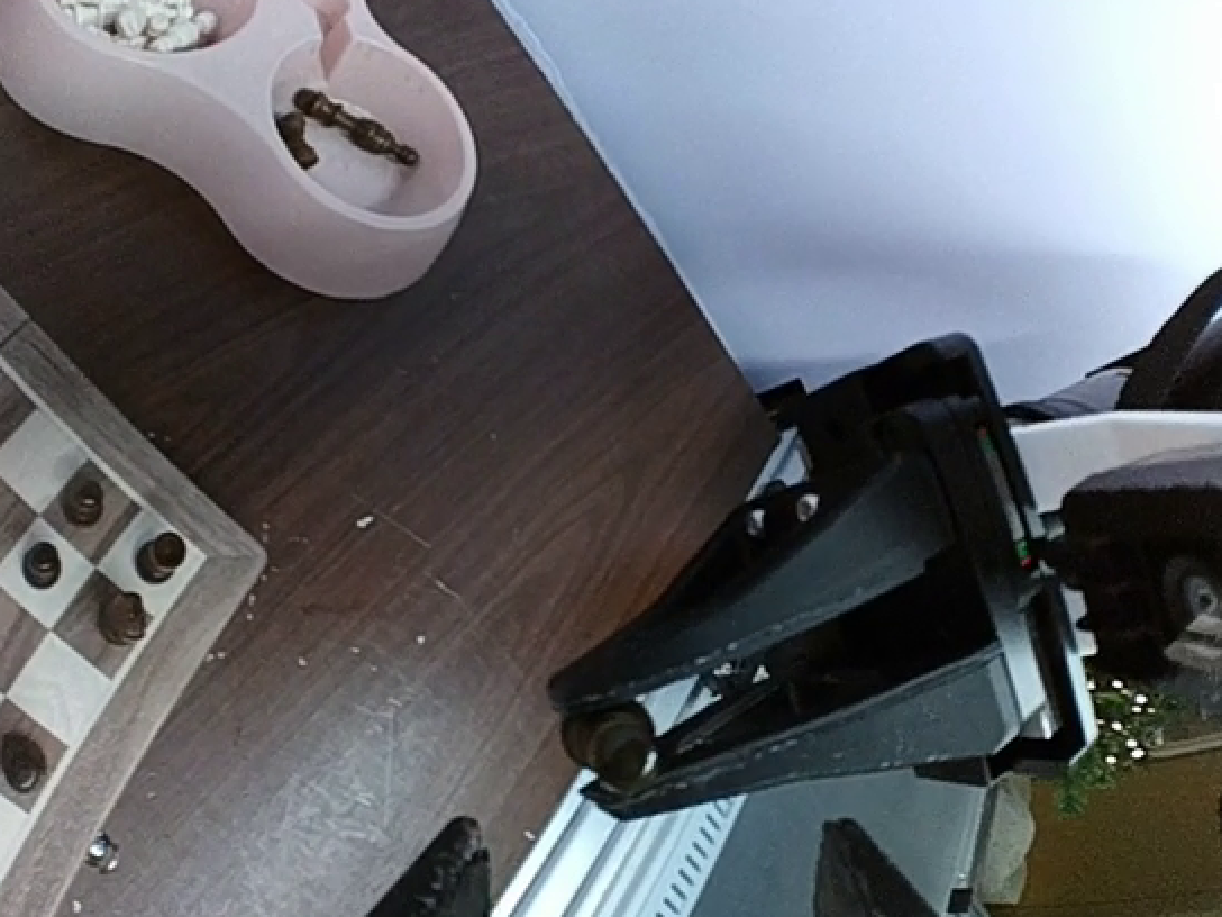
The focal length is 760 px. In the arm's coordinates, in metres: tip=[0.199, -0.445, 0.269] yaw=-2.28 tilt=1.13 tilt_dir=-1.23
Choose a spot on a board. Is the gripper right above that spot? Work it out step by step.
Board: at (21, 666)
Where the gripper would land: (198, 792)
Offset right in the image ≈ -0.082 m
Offset up in the image ≈ 0.031 m
Image right, in the arm's axes = (cos(yaw), sin(yaw)) = (cos(-2.28), sin(-2.28)) = (-0.651, -0.759)
Image up, in the arm's axes = (-sin(yaw), cos(yaw)) = (0.759, -0.651)
Move = offset right * image right + offset up * image up = -0.082 * (-0.651, -0.759) + 0.031 * (0.759, -0.651) = (0.077, 0.042) m
Target = tip + move = (0.199, -0.445) + (0.077, 0.042) = (0.276, -0.403) m
Distance to move = sqrt(0.077^2 + 0.042^2) = 0.088 m
Lined up (within 0.02 m)? 0.088 >= 0.02, so no
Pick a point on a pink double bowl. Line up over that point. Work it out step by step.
Pink double bowl: at (360, 223)
Where the gripper would land: (198, 792)
Offset right in the image ≈ 0.001 m
Offset up in the image ≈ 0.262 m
Image right, in the arm's axes = (cos(yaw), sin(yaw)) = (cos(-2.28), sin(-2.28)) = (-0.651, -0.759)
Image up, in the arm's axes = (-sin(yaw), cos(yaw)) = (0.759, -0.651)
Move = offset right * image right + offset up * image up = 0.001 * (-0.651, -0.759) + 0.262 * (0.759, -0.651) = (0.198, -0.171) m
Target = tip + move = (0.199, -0.445) + (0.198, -0.171) = (0.397, -0.616) m
Distance to move = sqrt(0.198^2 + (-0.171)^2) = 0.262 m
Already lined up (within 0.02 m)? 0.262 >= 0.02, so no
